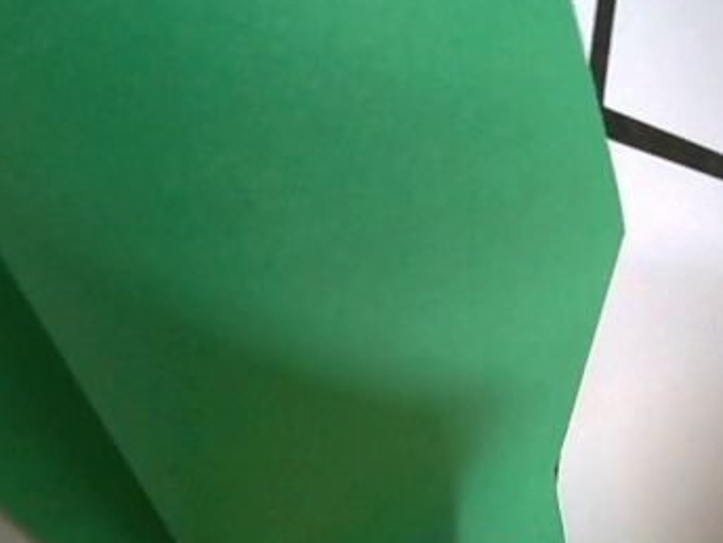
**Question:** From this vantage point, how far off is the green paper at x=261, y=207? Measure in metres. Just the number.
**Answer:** 0.068

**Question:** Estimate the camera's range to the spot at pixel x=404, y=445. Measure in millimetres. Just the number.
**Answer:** 83

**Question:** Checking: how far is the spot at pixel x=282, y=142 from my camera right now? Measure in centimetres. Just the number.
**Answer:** 6.8

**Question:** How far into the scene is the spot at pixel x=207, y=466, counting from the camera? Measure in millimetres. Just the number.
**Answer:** 72

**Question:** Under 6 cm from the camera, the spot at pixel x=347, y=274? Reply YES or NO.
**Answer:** NO

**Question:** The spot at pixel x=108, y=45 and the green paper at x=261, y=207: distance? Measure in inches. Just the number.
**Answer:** 0.6

